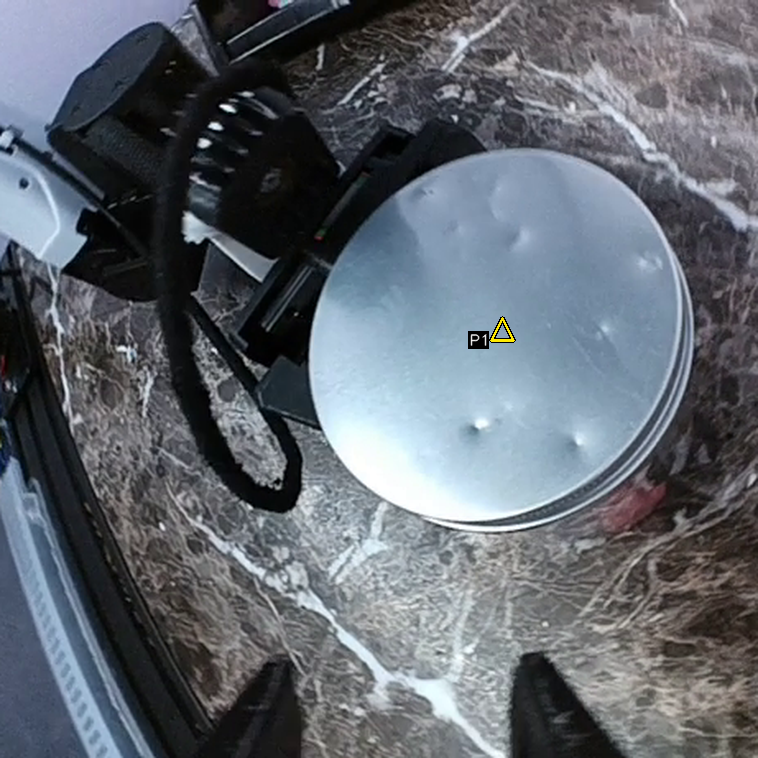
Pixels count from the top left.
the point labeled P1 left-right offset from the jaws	right 19 mm
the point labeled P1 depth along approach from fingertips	45 mm
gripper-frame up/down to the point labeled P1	up 51 mm
